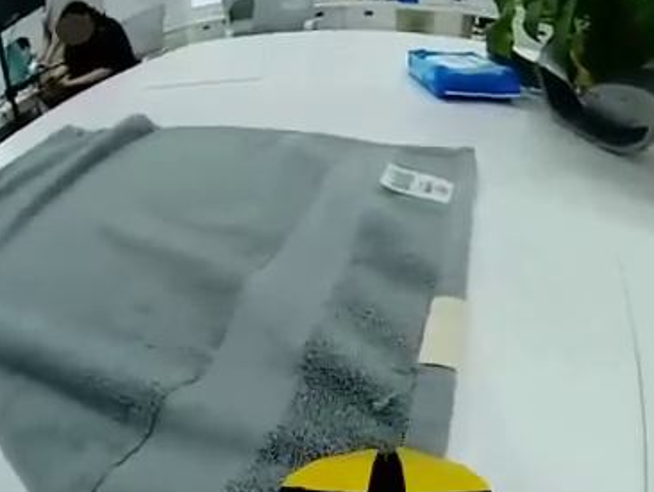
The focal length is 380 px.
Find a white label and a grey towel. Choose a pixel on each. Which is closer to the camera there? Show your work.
White label: at (408, 183), depth ≈ 23.7 cm
Grey towel: at (177, 317), depth ≈ 15.1 cm
Comparison: 15.1 < 23.7
Closer to the camera: grey towel
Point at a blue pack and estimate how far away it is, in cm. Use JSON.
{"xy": [452, 76], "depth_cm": 38.8}
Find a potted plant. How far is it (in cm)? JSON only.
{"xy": [642, 9], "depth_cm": 19.0}
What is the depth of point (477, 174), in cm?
26.3
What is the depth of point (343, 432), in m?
0.120
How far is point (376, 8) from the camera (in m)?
2.151
